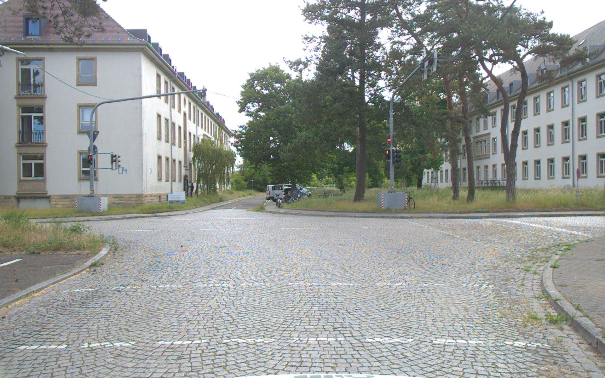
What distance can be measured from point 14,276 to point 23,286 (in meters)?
0.93

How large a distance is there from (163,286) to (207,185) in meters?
52.9

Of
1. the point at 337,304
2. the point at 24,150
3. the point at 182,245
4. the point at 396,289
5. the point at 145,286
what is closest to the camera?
the point at 337,304

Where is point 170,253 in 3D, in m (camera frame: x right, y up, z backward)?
(-3.40, -1.58, -12.61)

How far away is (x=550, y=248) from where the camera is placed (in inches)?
524

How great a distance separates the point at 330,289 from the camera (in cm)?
780

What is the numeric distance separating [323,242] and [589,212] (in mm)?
18023

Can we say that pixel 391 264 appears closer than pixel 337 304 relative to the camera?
No

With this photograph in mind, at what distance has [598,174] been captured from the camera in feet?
154

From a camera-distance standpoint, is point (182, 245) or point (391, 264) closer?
point (391, 264)

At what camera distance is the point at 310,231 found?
58.8ft

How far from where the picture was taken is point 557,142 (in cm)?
5415

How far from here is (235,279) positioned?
27.9 ft

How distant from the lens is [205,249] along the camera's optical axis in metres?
13.2

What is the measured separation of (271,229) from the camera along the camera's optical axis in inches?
752

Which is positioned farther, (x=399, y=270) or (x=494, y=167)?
(x=494, y=167)

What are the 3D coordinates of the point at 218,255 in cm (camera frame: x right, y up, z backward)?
(-207, -155, -1184)

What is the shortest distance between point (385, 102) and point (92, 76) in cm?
2291

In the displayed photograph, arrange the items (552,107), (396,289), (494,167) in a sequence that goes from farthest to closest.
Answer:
(494,167) → (552,107) → (396,289)

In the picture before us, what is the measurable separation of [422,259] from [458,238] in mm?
4770

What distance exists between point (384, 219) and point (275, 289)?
1681 centimetres

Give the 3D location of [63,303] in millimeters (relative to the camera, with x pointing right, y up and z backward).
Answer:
(-3474, -1602, -7245)

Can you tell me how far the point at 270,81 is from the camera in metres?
48.9
